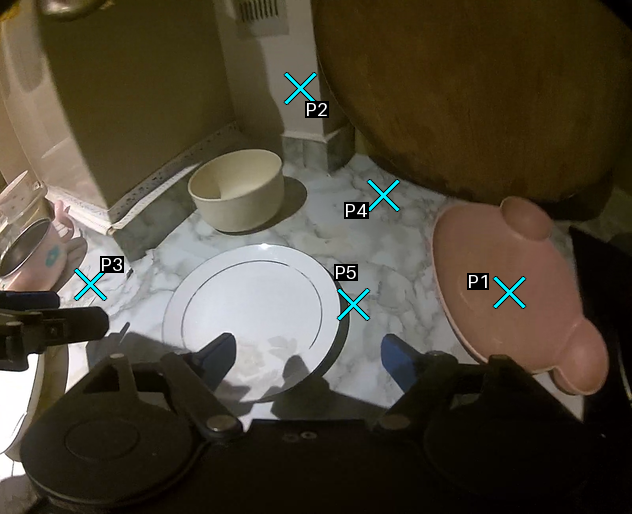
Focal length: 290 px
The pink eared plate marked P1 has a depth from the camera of 23.6 cm.
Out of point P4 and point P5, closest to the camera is point P5.
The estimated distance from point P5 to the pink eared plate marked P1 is 15.6 cm.
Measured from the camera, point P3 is 30.7 cm away.
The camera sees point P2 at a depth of 32.6 cm.
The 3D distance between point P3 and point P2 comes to 37.3 cm.
